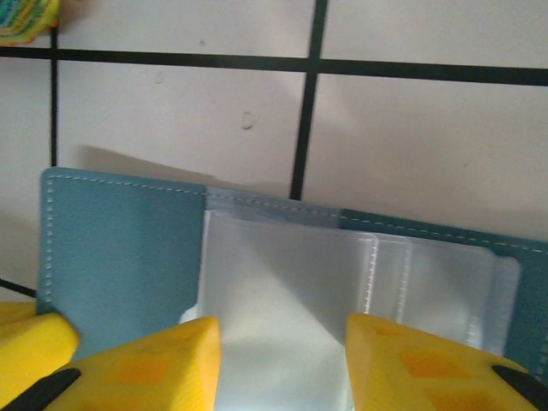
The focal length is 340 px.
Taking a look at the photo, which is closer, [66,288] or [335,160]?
[335,160]

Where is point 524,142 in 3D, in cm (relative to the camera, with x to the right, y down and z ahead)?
(6.1, -1.6, 8.2)

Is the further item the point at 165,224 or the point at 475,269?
the point at 165,224

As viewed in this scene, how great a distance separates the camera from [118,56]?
0.116 meters

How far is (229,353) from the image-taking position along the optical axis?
108 mm

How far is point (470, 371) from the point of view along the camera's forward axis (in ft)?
0.200

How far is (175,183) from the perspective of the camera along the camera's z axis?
0.109 meters

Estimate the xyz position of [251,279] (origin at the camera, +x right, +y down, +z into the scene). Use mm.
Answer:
(-7, 22, 104)

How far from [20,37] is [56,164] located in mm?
46

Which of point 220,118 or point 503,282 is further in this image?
point 220,118

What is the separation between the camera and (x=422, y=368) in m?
0.072

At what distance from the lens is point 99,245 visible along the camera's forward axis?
0.115m

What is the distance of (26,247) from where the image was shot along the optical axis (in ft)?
0.475

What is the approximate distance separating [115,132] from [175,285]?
0.059 m

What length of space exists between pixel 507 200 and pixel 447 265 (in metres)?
0.022

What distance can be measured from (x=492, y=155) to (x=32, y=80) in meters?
0.161

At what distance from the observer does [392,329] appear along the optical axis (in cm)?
7.9

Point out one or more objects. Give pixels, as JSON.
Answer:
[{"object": "clear plastic sleeves", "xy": [282, 283]}]
